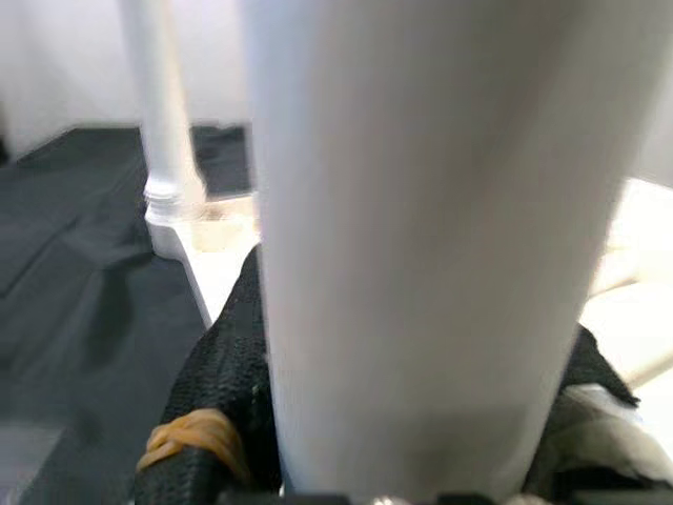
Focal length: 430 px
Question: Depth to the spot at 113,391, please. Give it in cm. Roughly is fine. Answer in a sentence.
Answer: From where the picture was taken, the spot at 113,391 is about 24 cm away.

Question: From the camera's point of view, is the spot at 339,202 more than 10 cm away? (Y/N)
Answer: N

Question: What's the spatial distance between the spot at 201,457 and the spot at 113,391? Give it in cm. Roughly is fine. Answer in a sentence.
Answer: The spot at 201,457 and the spot at 113,391 sit about 22 cm from each other.

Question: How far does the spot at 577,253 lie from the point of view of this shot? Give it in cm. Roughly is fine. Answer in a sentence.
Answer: From where the picture was taken, the spot at 577,253 is about 5 cm away.

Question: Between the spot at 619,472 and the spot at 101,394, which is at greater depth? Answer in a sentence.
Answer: Of the two, the spot at 619,472 and the spot at 101,394, the farther is the spot at 101,394.

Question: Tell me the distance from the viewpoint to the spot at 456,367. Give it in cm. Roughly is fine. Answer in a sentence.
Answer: From the look of it, the spot at 456,367 is 6 cm from the camera.

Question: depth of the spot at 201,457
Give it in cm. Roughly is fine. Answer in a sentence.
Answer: The range from the camera to the spot at 201,457 is 6 cm.

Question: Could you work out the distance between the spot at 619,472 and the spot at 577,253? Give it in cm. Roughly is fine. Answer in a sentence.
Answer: The spot at 619,472 and the spot at 577,253 are 3 cm apart.

